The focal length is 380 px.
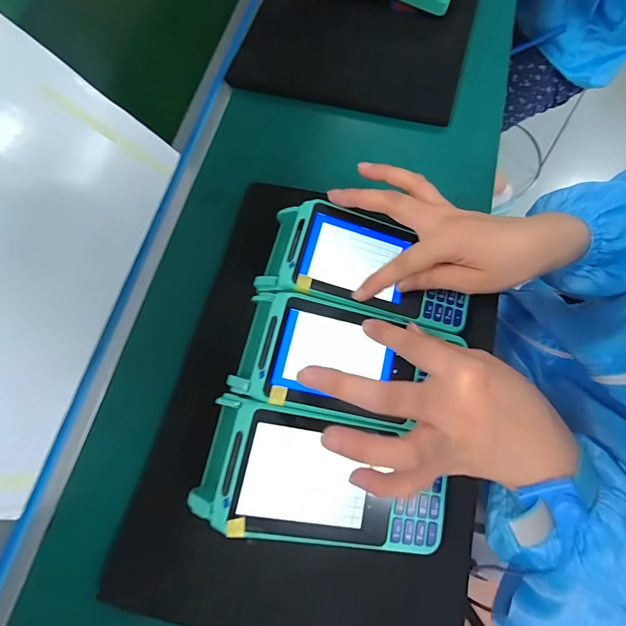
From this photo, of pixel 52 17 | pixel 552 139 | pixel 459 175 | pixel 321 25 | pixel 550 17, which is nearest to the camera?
pixel 459 175

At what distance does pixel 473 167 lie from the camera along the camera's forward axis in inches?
13.60

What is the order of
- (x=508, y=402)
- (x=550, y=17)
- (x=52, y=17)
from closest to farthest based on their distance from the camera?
(x=508, y=402) < (x=550, y=17) < (x=52, y=17)

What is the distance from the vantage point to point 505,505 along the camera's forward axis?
0.25 meters

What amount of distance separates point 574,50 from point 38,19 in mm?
1162

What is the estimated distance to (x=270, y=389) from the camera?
0.872ft

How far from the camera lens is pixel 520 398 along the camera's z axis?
0.708ft

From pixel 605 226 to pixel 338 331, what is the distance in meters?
0.22

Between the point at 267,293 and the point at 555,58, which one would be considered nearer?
the point at 267,293

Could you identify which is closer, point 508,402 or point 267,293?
point 508,402

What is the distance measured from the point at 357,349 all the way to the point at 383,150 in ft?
0.75

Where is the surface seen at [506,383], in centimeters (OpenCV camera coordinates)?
(11.4, 4.1, 21.6)

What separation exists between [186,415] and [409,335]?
0.29m

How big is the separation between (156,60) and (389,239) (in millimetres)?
1174

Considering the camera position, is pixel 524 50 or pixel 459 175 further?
pixel 524 50

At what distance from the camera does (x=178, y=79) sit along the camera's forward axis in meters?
1.17

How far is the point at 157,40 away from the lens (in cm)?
105.8

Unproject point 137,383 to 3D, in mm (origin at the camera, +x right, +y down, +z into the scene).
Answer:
(-172, 67, 425)

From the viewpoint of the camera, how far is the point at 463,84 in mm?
371

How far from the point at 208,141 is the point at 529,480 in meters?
0.43

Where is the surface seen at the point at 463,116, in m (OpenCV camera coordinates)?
(0.156, -0.203, 0.357)

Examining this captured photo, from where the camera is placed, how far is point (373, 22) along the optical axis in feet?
1.35

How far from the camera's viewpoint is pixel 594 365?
10.77 inches
